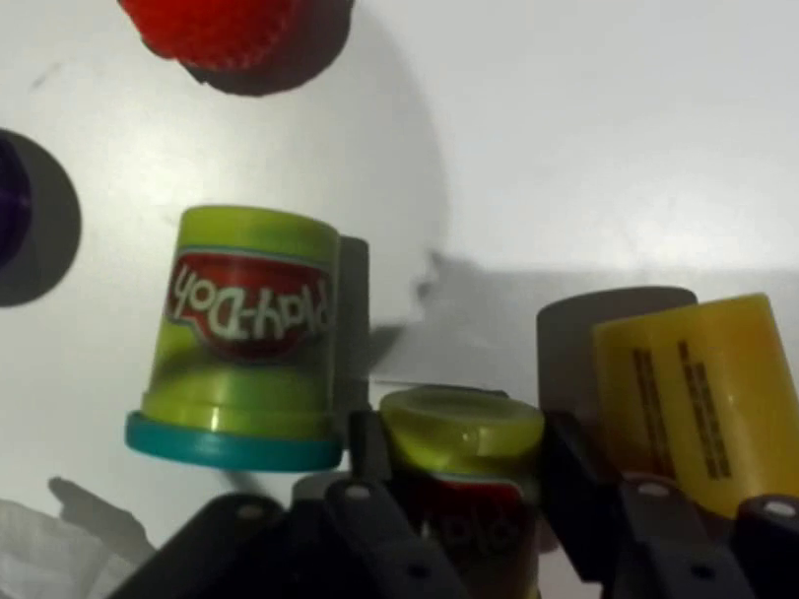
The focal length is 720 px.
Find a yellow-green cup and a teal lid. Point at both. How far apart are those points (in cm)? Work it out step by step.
Yellow-green cup: pixel (234, 412), depth: about 15.0 cm
Teal lid: pixel (231, 451), depth: about 14.9 cm
Offset across the image: about 0.8 cm
Depth offset = 15.0 - 14.9 = 0.1 cm
Straight-line distance = sqrt(offset across the image^2 + depth offset^2) = sqrt(0.8^2 + 0.1^2) = 0.8 cm
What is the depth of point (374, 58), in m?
0.183
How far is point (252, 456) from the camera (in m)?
0.150
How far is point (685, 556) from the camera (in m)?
0.100
